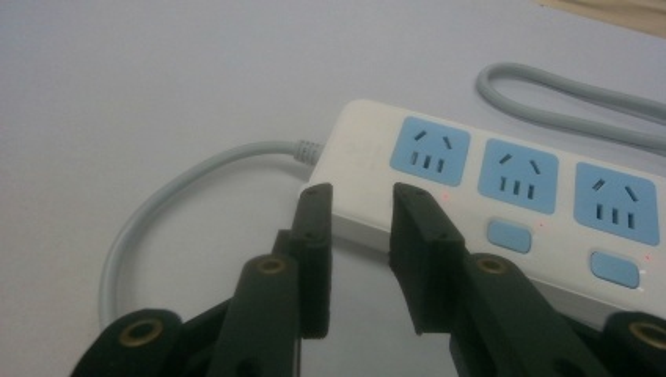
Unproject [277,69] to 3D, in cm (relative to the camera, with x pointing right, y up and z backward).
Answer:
(-3.8, 8.2, -23.6)

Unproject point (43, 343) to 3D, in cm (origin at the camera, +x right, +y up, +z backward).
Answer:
(-13.4, -7.2, -15.8)

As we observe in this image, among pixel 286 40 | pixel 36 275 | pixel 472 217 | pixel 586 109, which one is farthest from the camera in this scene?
pixel 286 40

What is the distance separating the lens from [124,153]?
207 mm

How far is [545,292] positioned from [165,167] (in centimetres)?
20.5

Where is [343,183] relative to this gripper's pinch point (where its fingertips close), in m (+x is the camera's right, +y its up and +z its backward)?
(-0.004, 0.009, -0.048)

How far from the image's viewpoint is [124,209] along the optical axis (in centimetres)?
18.9

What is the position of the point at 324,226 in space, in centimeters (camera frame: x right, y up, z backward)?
(-0.2, -0.9, -8.2)

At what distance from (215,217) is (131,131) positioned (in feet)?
0.289

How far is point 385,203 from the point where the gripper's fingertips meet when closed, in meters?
0.045

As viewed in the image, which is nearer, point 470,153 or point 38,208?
point 470,153

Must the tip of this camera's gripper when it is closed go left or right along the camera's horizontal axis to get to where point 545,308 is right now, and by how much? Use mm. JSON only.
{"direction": "right", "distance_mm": 28}

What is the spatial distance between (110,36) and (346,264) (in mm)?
249

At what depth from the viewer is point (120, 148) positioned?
0.685 ft

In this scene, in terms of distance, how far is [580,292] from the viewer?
13.6 centimetres

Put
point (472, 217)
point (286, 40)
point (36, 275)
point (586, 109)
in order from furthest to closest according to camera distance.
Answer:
point (286, 40) → point (586, 109) → point (36, 275) → point (472, 217)

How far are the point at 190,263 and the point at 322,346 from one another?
0.078 meters

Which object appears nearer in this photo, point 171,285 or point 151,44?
point 171,285

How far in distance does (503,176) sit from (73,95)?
27.3 centimetres

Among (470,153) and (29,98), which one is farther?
(29,98)

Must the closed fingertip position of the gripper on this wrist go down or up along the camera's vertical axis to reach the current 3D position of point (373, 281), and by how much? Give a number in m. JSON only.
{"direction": "down", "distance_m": 0.039}

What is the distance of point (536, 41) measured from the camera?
244mm

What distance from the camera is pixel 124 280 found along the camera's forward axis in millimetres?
170

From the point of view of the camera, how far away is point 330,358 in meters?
0.152

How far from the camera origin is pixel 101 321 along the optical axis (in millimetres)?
155

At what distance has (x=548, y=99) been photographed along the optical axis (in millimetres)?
219

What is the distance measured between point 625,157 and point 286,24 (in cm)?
24.0
